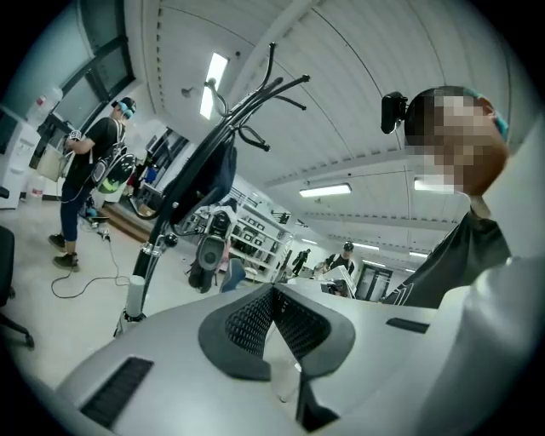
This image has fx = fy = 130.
### How far is pixel (204,201) from me, looking through this camera?
0.28 meters

### camera distance: the umbrella near (209,180) less than pixel (255,226)? (yes/no)
yes

### From the camera's point of view, is pixel (273,178) more than 6 meters away? (yes/no)
no

### how far away is pixel (314,179) from the camera in this shot
2.49 meters

### i need the depth for pixel (185,267)
2.11 meters

### How far is pixel (256,105) from where the picture was taken?
0.29 meters

### How far is the umbrella near (209,180) to pixel (273,178)?
3.35 meters

### Quick one: depth of pixel (184,287)?
1.55 meters

